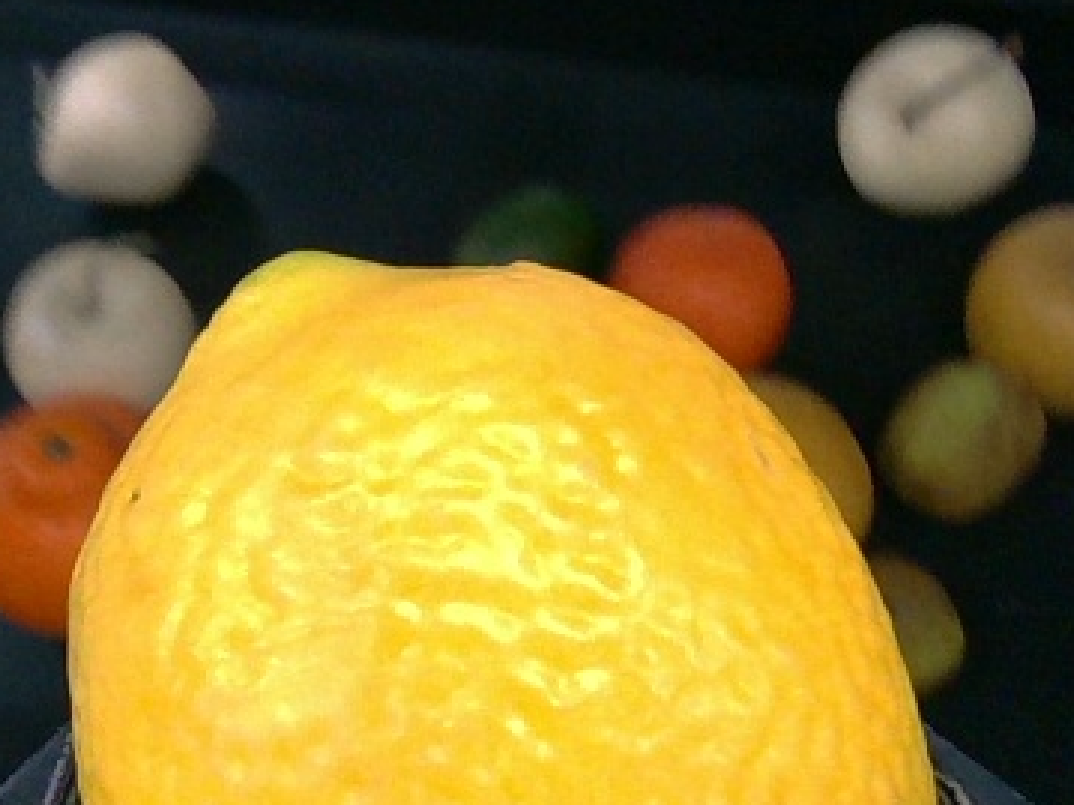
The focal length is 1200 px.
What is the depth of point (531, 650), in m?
0.07
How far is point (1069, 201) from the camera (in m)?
0.60
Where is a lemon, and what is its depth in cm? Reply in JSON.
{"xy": [516, 728], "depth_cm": 7.1}
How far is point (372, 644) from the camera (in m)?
0.07
